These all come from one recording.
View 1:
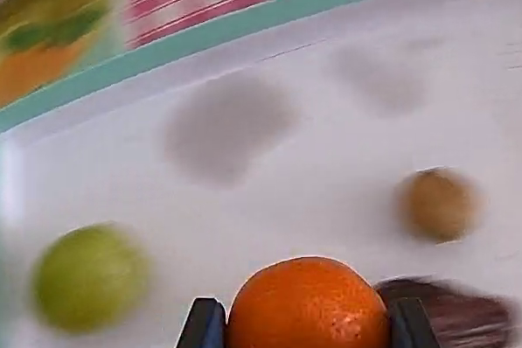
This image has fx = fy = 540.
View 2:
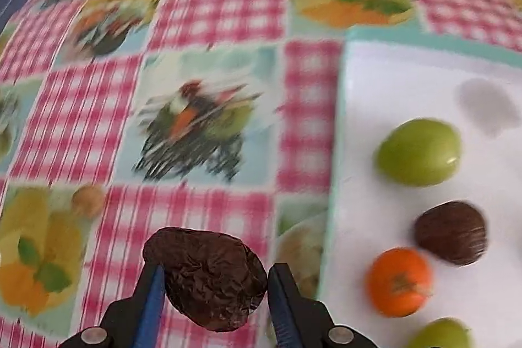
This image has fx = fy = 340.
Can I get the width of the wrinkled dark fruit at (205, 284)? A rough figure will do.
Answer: 35mm
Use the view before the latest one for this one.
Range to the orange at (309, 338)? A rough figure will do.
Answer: 106mm
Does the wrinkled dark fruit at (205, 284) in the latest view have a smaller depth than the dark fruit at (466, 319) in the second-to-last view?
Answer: Yes
